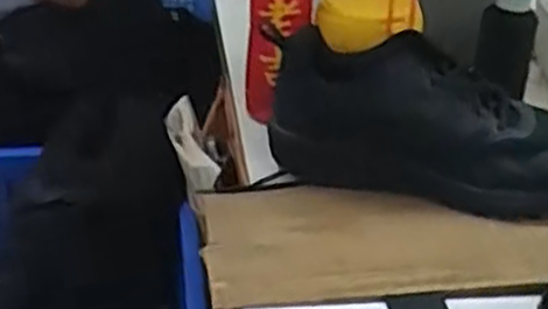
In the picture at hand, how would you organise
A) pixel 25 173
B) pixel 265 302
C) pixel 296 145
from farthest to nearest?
1. pixel 25 173
2. pixel 296 145
3. pixel 265 302

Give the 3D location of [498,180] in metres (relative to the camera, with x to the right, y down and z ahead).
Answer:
(0.174, 0.020, 0.672)

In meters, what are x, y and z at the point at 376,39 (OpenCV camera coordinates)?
(0.088, -0.100, 0.747)

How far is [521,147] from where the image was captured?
2.178 ft

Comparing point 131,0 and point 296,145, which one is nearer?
point 296,145

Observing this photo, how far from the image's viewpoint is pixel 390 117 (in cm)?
67.9

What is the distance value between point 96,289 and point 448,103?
416mm

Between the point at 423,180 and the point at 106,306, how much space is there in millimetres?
367

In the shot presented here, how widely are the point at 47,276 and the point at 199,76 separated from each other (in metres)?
0.44

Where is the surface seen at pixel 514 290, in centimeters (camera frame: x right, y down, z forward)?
(16.4, 9.3, 59.4)

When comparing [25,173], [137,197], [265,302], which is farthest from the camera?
[25,173]

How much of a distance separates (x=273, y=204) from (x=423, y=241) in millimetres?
124

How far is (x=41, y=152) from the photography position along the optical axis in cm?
104.7

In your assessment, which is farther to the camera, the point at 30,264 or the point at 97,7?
the point at 97,7

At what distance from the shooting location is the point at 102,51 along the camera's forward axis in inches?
45.30

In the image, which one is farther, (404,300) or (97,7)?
(97,7)

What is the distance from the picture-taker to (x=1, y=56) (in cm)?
115.5

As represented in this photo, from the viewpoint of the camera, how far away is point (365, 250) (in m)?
0.62

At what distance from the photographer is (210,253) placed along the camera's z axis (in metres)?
0.63

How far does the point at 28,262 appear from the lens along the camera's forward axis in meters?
0.90

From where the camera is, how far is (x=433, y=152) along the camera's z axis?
0.68 meters

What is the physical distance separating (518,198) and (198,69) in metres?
0.66

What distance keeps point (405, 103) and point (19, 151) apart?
1.815 ft
